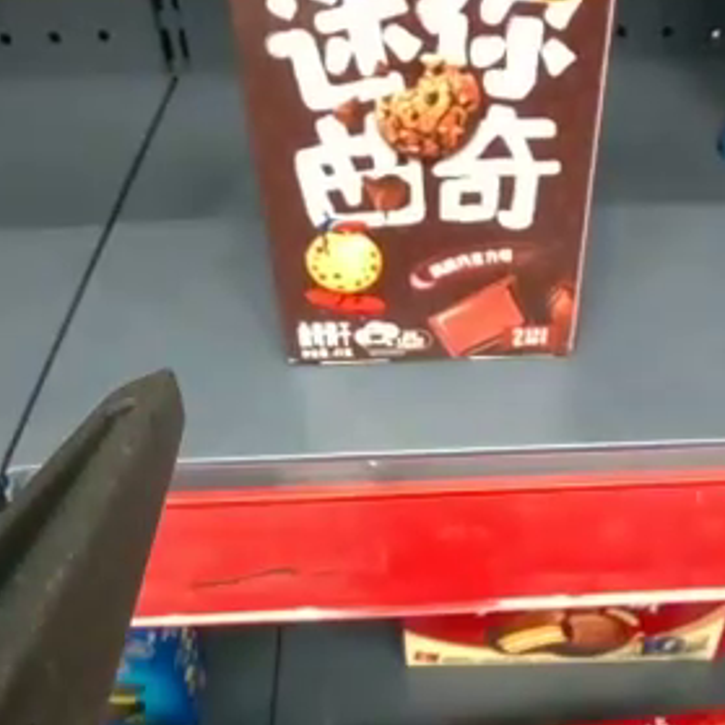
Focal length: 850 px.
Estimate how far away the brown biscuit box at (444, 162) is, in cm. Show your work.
Actual size ≈ 9.6 cm
Endpoints: (255, 162), (591, 162)
Size in pixels = 591 - 255 = 336 px
Distance = focal length * actual size / size in pixels = 850 * 9.6 / 336 = 24.3 cm
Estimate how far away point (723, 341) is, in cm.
28.8
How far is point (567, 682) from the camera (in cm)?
63.6
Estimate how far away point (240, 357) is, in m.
0.281
